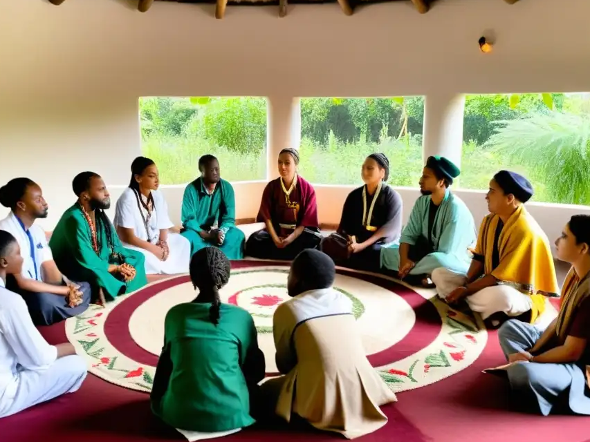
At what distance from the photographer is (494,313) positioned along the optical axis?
4497 mm

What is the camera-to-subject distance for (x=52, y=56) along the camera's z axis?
725 centimetres

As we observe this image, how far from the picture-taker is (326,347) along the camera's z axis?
291 cm

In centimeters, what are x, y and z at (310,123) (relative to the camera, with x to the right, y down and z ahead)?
(22, -139, 879)

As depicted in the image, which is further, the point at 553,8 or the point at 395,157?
the point at 395,157

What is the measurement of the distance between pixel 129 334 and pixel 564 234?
291cm

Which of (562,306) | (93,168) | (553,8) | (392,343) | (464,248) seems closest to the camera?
(562,306)

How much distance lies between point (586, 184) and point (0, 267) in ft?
21.1

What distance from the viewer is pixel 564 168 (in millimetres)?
7382

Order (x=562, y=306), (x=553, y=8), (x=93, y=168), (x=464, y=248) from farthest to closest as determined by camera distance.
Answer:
1. (x=93, y=168)
2. (x=553, y=8)
3. (x=464, y=248)
4. (x=562, y=306)

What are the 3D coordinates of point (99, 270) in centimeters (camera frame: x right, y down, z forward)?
(-160, 40, 495)

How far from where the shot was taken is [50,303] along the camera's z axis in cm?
442

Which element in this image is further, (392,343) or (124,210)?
(124,210)

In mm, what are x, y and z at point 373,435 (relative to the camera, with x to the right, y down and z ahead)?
(391, 1065, 3031)

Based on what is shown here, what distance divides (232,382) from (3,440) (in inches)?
45.7

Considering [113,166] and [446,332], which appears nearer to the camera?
[446,332]

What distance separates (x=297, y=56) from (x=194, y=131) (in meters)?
1.88

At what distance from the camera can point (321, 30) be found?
26.2ft

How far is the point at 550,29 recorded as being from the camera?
6532mm

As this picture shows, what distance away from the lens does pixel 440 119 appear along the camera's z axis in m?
7.57

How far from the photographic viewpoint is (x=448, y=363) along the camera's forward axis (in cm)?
394

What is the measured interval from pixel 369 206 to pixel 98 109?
3.78 meters

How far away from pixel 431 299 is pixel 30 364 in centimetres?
328
